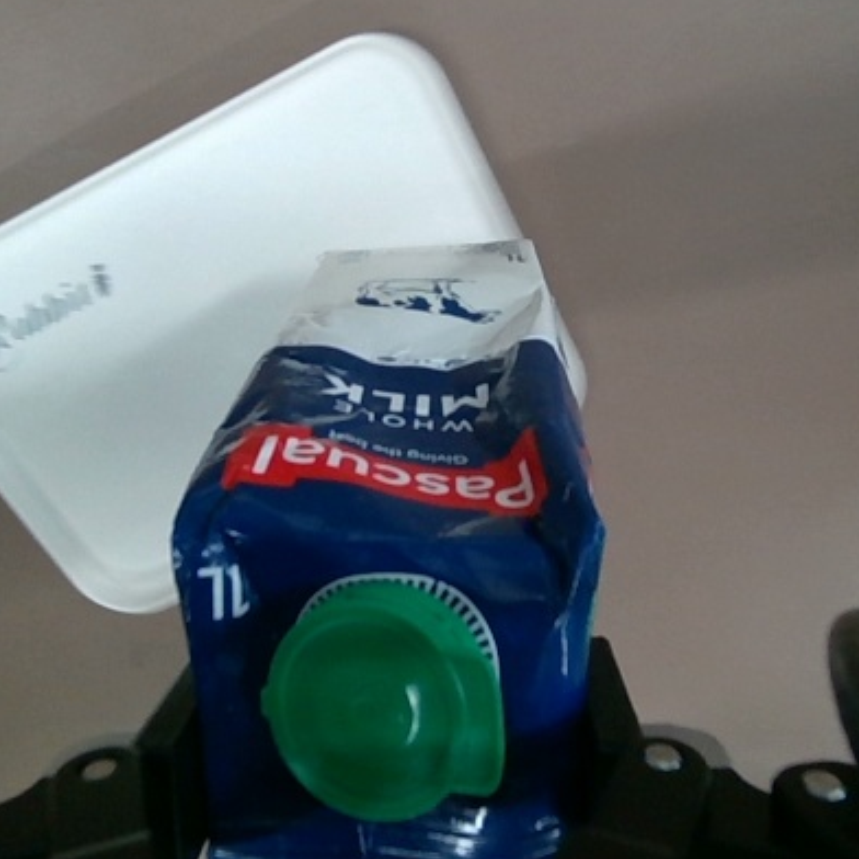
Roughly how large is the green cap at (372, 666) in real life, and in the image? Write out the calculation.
Actual span ≈ 3.3 cm
Edges: (348, 586), (417, 814)
Span in pixels = √((417 - 348)² + (814 - 586)²) = 238 px
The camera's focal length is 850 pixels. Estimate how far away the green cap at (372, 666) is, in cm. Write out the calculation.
Distance = focal length × actual span / span in pixels = 850 × 3.3 / 238 = 11.8 cm
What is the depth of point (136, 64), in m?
0.378
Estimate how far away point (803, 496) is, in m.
0.473
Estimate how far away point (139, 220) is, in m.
0.400
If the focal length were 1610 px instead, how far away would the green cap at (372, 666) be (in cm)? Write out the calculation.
Distance = focal length × actual span / span in pixels = 1610 × 3.3 / 238 = 22.3 cm
